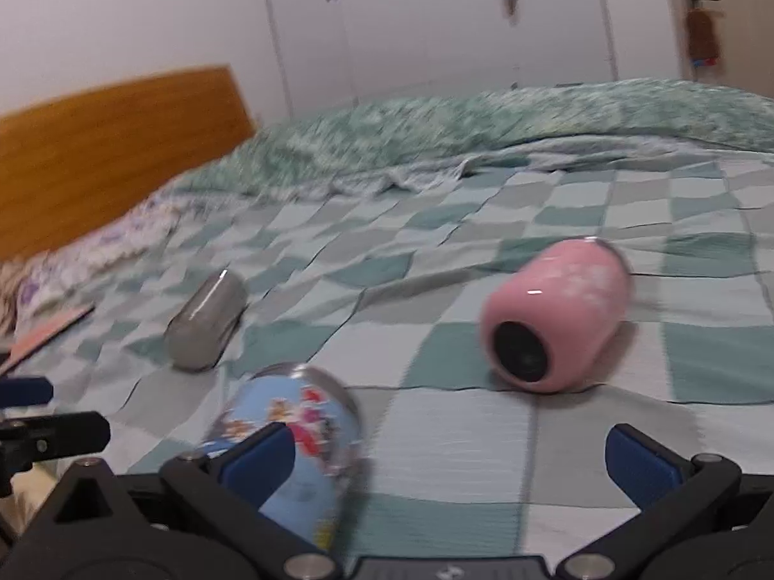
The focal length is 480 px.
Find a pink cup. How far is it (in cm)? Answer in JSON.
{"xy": [544, 327], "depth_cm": 28.9}
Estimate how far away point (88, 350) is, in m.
0.539
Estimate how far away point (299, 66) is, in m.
2.277
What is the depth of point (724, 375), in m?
0.283
